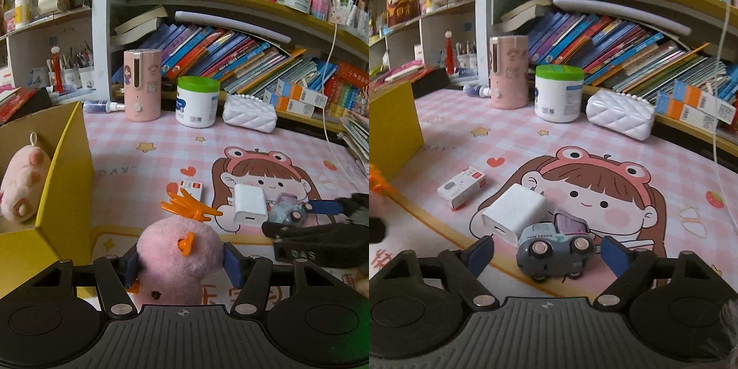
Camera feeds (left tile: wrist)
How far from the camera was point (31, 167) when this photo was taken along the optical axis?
0.702 ft

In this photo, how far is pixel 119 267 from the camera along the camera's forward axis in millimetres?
96

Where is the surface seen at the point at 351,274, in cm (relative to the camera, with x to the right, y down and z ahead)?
(22.7, 11.7, 20.1)

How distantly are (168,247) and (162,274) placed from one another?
0.62 inches

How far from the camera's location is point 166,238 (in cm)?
11.7

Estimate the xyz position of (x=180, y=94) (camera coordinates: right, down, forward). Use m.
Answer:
(-0.008, -0.185, 0.410)

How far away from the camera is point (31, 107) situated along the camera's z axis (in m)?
0.462

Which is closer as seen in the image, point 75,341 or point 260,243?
point 75,341

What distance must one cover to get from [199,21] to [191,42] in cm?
6.7

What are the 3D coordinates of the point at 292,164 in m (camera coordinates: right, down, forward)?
(0.211, -0.041, 0.378)

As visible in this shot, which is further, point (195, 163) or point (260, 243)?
point (195, 163)

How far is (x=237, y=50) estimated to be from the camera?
46.5 cm

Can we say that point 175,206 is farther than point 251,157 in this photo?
No

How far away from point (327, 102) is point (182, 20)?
480 mm

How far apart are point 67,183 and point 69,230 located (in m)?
0.042

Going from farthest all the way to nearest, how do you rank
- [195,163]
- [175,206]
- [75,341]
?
[195,163]
[175,206]
[75,341]

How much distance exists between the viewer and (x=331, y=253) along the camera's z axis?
0.119 meters

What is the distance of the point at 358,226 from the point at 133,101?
1.451 feet

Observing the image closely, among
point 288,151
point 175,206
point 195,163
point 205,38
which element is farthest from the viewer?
point 205,38

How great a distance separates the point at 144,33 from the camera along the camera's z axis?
1.386ft

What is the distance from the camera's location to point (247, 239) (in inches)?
9.55

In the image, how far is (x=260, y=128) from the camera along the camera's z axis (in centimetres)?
44.7

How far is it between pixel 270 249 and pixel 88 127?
0.428 metres
